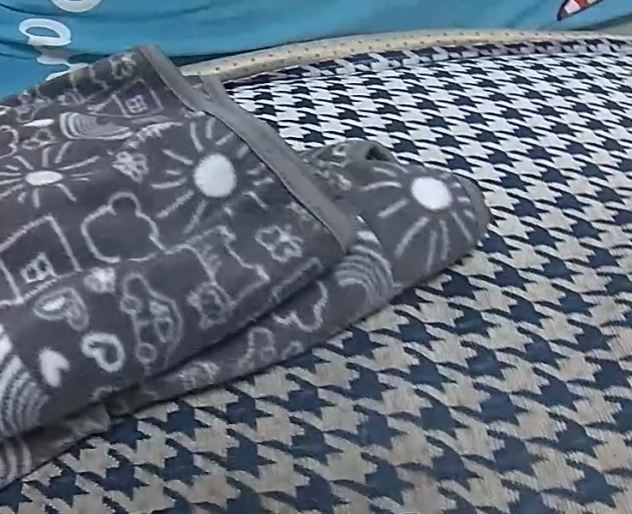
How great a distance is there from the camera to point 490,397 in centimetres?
23.4

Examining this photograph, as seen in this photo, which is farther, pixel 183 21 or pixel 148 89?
pixel 183 21

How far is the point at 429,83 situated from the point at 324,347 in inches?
9.19

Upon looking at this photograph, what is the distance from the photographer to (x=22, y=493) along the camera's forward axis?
223 millimetres

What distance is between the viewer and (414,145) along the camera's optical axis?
1.186ft

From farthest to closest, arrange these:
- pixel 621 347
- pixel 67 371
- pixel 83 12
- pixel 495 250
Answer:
pixel 83 12, pixel 495 250, pixel 621 347, pixel 67 371

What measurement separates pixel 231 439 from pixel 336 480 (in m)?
0.04

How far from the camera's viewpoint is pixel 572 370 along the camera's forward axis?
0.24m

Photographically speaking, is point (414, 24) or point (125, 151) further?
point (414, 24)

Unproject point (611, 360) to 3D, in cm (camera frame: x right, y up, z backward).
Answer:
(12.1, -3.7, -23.7)

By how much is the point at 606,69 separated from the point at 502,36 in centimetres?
8.4

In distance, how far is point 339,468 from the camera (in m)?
0.22

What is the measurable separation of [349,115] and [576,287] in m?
0.18

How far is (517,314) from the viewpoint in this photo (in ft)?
0.87

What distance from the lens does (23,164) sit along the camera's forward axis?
26.0 centimetres

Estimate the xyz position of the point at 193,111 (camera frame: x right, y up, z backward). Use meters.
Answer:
(-0.055, 0.069, -0.287)

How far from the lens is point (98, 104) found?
319 millimetres

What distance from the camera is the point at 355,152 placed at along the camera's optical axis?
295 mm

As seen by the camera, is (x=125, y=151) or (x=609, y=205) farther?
(x=609, y=205)

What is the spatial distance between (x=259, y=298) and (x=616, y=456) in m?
0.14

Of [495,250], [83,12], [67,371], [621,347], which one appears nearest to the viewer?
[67,371]

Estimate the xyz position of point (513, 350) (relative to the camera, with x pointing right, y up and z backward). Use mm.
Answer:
(81, -36, -250)

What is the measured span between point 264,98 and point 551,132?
18.5 centimetres
